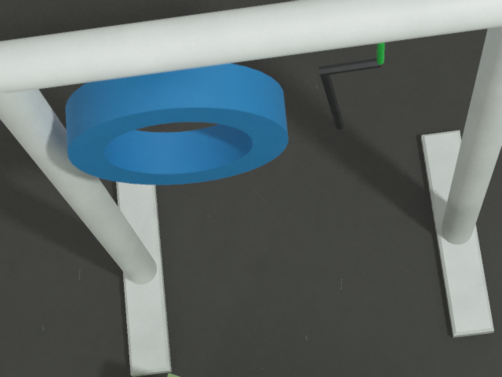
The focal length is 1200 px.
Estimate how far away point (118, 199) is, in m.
0.944
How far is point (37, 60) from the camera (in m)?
0.539
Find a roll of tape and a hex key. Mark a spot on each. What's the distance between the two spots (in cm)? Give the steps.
Roll of tape: at (176, 102), depth ≈ 55.8 cm
Hex key: at (329, 87), depth ≈ 61.3 cm
Offset across the image ≈ 7.5 cm
Depth offset = 61.3 - 55.8 = 5.5 cm
Straight-line distance = √(offset across the image² + depth offset²) = √(7.5² + 5.5²) = 9.3 cm
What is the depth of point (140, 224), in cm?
93.5
